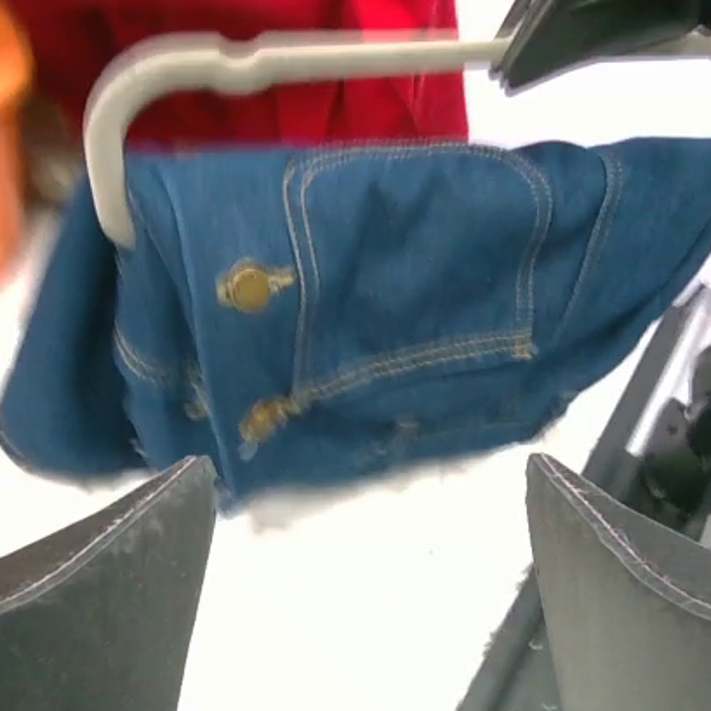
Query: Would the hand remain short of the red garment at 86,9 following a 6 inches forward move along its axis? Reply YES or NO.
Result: YES
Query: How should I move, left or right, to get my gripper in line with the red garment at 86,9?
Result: I'd say left.
